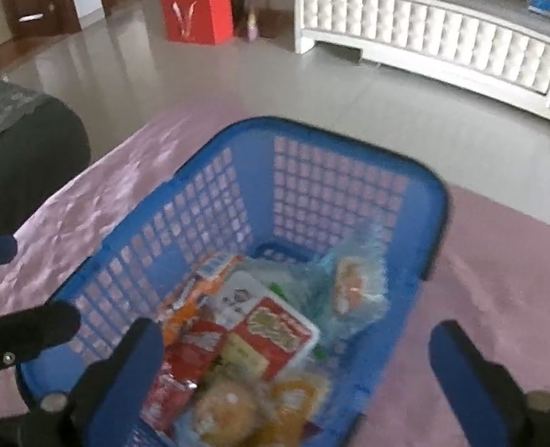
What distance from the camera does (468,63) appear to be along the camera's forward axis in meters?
1.270

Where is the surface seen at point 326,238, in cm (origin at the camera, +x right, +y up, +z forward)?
(4.6, -1.4, 34.2)

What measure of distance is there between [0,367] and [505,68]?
1607 millimetres

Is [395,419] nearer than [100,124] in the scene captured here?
Yes

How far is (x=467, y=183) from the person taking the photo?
1062 millimetres

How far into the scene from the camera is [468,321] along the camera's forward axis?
0.305 meters

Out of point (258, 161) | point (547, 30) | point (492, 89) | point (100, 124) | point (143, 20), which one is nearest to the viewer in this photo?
point (258, 161)

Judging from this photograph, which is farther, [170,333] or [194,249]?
[194,249]

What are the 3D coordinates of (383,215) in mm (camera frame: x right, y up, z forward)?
(84, 7, 291)

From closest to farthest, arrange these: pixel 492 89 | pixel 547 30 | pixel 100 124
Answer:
pixel 547 30 → pixel 492 89 → pixel 100 124

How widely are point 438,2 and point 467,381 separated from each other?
1.496 metres

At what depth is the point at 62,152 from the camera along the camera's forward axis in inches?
26.45

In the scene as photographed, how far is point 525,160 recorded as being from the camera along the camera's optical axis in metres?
1.109

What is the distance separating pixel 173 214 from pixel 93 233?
0.631 ft

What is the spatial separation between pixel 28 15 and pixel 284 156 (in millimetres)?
3402

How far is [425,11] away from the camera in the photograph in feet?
4.008

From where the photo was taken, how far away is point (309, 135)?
0.949 ft

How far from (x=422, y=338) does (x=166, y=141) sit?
1.331 feet

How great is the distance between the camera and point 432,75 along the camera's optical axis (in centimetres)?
138.6

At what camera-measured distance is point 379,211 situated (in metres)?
0.291

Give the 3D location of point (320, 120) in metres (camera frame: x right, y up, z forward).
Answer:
(0.159, 0.366, 1.313)

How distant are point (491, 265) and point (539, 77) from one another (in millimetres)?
1266

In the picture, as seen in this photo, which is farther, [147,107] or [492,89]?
[147,107]
